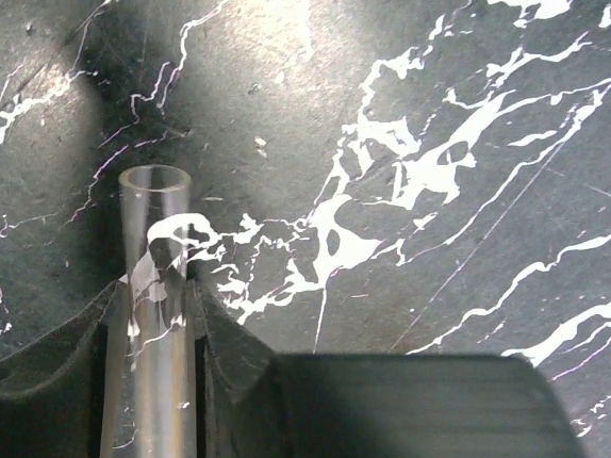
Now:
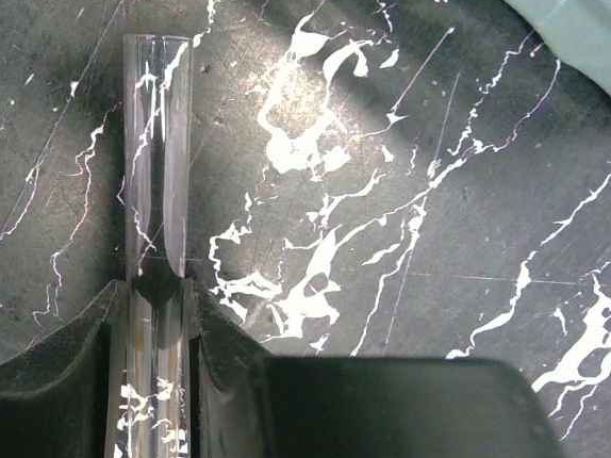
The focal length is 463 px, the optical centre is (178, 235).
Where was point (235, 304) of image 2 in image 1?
[364, 151]
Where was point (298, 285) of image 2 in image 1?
[436, 149]
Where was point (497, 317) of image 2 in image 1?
[594, 239]
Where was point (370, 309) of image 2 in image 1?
[489, 197]
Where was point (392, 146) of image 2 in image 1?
out of view
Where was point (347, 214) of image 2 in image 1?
[524, 82]
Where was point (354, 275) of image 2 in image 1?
[495, 154]
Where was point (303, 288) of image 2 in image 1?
[440, 154]
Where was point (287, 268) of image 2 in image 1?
[436, 125]
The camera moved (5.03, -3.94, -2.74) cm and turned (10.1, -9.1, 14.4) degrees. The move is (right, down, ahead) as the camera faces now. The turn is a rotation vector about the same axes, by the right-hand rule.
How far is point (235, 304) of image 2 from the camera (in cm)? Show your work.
Same point in image 1: (364, 151)
Lens distortion: small
Without the rotation = (364, 151) rotated by (-10.1, 9.1, -14.4) degrees = (430, 175)
Parallax in x = 430 - 235 = 195 px
Pixels from centre = 430 - 178 = 252 px
Depth = (focal length * move right - pixels from centre * move ahead) / parallax = (463 * 5.03 - 252 * (-2.74)) / 195 = (2328.89 - (-690.48)) / 195 = 3019.37 / 195 = 15.5 cm
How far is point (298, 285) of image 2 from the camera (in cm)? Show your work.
Same point in image 1: (436, 149)
Lens distortion: small
Without the rotation = (436, 149) rotated by (-10.1, 9.1, -14.4) degrees = (509, 151)
Parallax in x = 509 - 298 = 211 px
Pixels from centre = 509 - 178 = 331 px
Depth = (focal length * move right - pixels from centre * move ahead) / parallax = (463 * 5.03 - 331 * (-2.74)) / 211 = (2328.89 - (-906.94)) / 211 = 3235.83 / 211 = 15.3 cm
